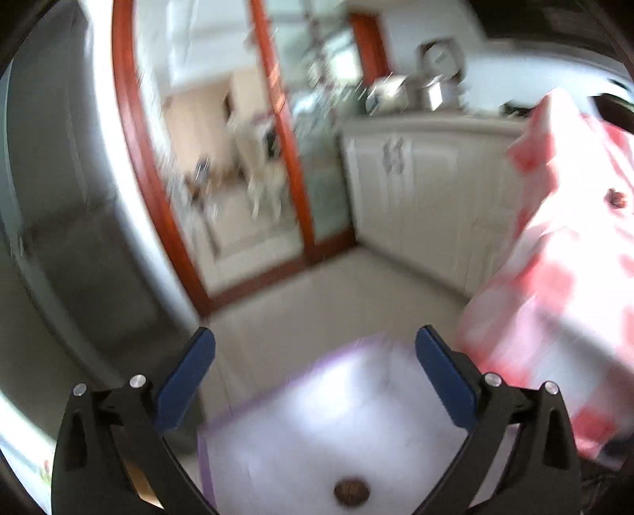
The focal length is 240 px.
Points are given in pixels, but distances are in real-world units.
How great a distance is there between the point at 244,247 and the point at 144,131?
1.272 meters

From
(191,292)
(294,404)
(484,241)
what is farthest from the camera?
(191,292)

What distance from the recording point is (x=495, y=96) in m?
0.757

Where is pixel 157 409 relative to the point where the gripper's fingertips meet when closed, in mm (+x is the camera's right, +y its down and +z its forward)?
(-49, 11, -78)

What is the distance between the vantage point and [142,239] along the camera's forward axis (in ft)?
3.137

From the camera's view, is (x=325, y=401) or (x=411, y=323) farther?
(x=411, y=323)

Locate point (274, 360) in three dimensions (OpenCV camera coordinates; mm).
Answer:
(-181, 428, 971)

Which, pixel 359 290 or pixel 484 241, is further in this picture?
pixel 359 290

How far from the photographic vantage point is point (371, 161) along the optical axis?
1.102 meters

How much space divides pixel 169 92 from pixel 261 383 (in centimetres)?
189.7

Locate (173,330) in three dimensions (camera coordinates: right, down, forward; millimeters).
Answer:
(-819, 403, 1185)

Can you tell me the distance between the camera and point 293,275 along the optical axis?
1.516 metres

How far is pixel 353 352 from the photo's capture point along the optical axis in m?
0.267

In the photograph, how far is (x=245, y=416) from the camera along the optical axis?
0.225 m

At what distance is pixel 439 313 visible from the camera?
965mm

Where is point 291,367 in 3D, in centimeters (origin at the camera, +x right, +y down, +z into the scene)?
(-10.1, 43.4, 92.6)

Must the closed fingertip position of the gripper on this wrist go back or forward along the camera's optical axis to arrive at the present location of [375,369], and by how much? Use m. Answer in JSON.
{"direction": "forward", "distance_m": 0.164}

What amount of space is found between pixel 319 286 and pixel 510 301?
49.03 inches

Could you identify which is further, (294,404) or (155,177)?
(155,177)

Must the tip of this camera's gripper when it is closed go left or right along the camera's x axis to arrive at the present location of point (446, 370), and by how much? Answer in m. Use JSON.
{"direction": "right", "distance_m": 0.050}

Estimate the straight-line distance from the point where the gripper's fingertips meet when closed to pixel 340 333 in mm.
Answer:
951

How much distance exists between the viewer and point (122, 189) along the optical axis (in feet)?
2.685

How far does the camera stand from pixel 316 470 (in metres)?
0.225

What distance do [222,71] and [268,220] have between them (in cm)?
135.5

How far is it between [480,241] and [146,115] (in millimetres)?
1616

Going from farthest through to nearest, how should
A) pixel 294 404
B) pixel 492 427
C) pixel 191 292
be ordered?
1. pixel 191 292
2. pixel 294 404
3. pixel 492 427

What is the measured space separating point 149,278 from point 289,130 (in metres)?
1.094
